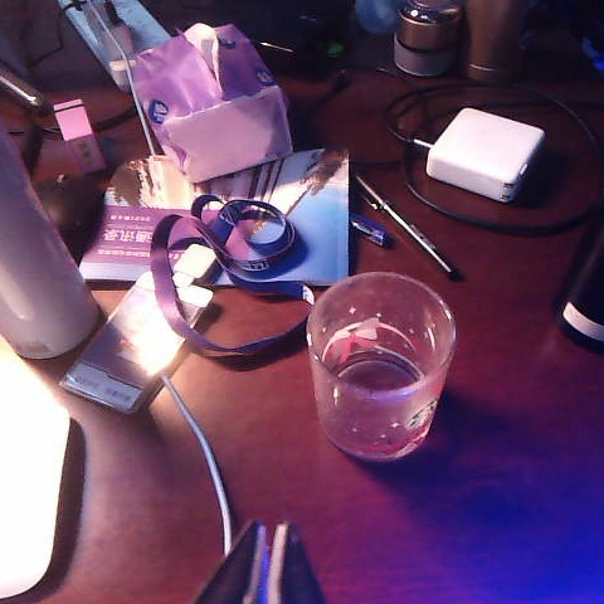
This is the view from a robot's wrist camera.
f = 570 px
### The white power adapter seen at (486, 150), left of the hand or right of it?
Right, judging by the image.

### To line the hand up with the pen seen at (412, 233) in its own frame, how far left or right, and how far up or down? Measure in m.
To center the pen seen at (412, 233) on the tool axis, the gripper moves 0.074m to the right and 0.092m down.

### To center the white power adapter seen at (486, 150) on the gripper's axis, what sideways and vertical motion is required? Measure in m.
Move 0.140m to the right and 0.042m down.

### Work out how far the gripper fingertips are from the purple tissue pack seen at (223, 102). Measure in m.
I'd put it at 0.409m.

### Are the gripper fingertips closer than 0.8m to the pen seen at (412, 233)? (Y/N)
Y

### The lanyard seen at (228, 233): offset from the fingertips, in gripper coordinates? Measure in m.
It's 0.072m to the left, 0.091m down and 0.358m forward.

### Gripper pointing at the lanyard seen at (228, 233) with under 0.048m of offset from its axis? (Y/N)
N

